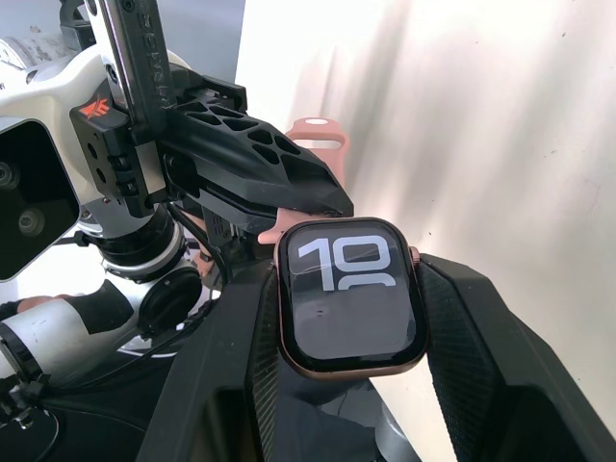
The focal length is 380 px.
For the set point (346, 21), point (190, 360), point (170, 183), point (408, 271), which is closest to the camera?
point (190, 360)

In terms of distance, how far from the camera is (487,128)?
0.143m

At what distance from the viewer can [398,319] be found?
0.289 feet

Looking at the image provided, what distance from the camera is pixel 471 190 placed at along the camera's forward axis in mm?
149

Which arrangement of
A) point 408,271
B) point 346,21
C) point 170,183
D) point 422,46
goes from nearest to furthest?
1. point 408,271
2. point 170,183
3. point 422,46
4. point 346,21

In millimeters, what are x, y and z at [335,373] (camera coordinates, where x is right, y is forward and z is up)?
(6, 83, -32)

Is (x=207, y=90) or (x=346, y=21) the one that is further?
(x=346, y=21)

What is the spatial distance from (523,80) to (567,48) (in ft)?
0.051

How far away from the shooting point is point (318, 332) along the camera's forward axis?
0.087m

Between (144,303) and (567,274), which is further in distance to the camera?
(144,303)

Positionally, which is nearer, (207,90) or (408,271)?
(408,271)

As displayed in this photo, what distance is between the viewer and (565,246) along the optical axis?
0.114 metres

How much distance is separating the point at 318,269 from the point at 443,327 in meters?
0.033

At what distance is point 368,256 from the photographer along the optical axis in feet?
0.321

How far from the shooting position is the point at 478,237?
0.474ft

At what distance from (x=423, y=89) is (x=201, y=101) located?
103 millimetres

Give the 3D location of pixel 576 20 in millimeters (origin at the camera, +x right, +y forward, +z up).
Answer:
(81, 115, 63)

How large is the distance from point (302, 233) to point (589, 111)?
9.1cm

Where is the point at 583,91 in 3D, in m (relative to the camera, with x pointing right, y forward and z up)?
(0.081, 0.112, 0.040)

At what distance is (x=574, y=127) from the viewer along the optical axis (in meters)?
0.113

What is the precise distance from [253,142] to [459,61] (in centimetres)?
10.2

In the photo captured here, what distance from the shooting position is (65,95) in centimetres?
13.4

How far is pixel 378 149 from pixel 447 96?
0.174 feet
